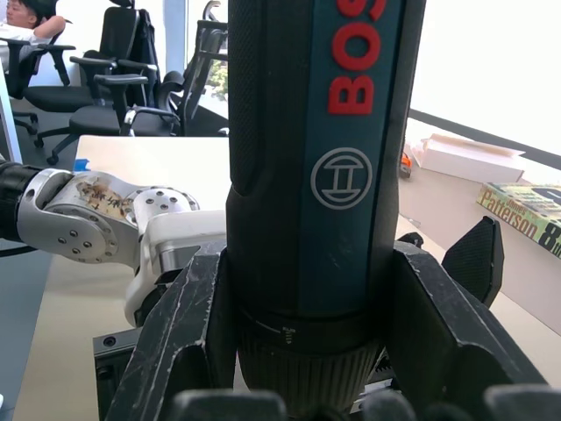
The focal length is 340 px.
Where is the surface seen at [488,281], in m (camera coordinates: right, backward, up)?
(0.089, -0.146, -0.032)

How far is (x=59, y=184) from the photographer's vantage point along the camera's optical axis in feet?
0.828

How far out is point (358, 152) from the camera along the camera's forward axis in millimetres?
62

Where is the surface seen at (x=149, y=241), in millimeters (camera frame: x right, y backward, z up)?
(-70, -181, -19)

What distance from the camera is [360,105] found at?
6.0cm

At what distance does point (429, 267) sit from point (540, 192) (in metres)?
0.583

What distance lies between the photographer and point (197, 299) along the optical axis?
0.210 feet

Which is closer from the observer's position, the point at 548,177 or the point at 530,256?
the point at 530,256

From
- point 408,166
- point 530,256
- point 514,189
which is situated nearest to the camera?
point 530,256

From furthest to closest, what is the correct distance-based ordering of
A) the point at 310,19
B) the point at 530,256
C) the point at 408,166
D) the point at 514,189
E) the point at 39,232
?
the point at 408,166 > the point at 514,189 > the point at 530,256 > the point at 39,232 > the point at 310,19

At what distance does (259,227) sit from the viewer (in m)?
0.068

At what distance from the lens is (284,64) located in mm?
58

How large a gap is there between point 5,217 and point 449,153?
0.666 meters

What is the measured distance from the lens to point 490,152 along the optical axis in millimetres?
654

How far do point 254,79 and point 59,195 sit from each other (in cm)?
24.0

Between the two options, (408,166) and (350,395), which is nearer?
(350,395)

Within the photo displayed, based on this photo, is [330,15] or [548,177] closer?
[330,15]

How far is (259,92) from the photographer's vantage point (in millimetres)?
61

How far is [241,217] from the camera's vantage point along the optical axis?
2.75 inches

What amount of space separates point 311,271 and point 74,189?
236 millimetres

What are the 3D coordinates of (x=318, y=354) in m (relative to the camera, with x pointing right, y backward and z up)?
(0.008, -0.074, -0.032)

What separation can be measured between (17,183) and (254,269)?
0.247 m
